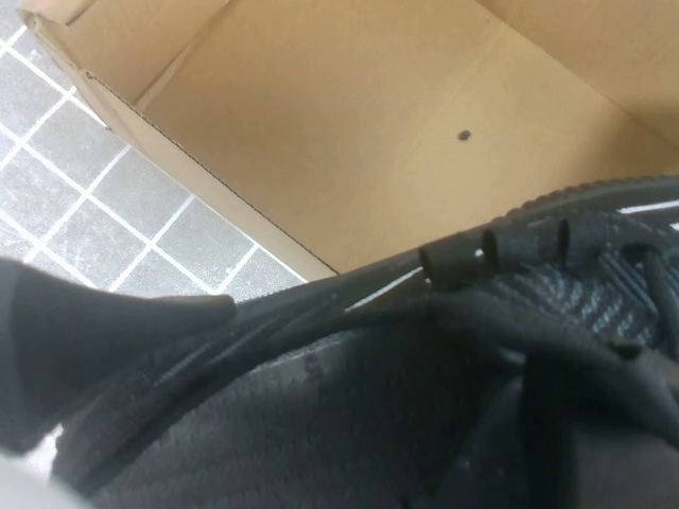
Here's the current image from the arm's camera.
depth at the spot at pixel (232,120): 38.7 cm
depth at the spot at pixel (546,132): 39.6 cm
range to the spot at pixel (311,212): 38.1 cm
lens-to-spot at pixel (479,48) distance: 40.3 cm
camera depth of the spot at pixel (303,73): 39.4 cm
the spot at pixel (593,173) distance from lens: 39.3 cm
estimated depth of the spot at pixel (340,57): 39.7 cm
